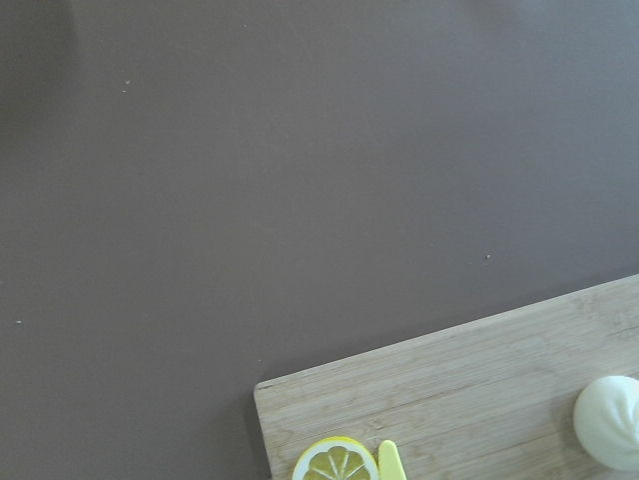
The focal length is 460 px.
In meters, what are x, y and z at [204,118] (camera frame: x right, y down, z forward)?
(-0.087, -0.093, 0.348)

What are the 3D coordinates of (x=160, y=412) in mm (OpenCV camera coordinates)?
(-110, 117, 321)

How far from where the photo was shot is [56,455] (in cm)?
31.2

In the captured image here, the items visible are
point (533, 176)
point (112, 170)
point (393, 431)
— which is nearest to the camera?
point (393, 431)

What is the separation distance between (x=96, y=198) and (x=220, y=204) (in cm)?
8.8

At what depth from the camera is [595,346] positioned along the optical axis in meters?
0.337

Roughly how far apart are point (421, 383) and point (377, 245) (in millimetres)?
103

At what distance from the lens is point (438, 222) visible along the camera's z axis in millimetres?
354

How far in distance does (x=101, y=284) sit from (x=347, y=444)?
203mm

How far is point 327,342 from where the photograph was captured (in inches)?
13.24

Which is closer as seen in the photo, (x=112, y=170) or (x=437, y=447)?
(x=437, y=447)

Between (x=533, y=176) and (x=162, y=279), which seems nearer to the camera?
(x=162, y=279)

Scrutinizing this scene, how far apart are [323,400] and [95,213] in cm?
20.9

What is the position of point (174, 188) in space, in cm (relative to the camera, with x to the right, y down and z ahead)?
(-10.7, -4.0, 34.0)

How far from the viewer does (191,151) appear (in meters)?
0.345

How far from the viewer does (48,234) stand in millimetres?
329

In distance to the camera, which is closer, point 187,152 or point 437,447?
point 437,447

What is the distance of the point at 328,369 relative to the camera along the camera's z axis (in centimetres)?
31.8

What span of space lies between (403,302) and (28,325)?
26.5cm

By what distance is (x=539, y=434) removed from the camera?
0.325m

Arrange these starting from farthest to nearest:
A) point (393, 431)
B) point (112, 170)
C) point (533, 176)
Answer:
1. point (533, 176)
2. point (112, 170)
3. point (393, 431)

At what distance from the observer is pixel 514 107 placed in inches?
14.61

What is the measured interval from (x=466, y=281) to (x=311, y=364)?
0.132 meters
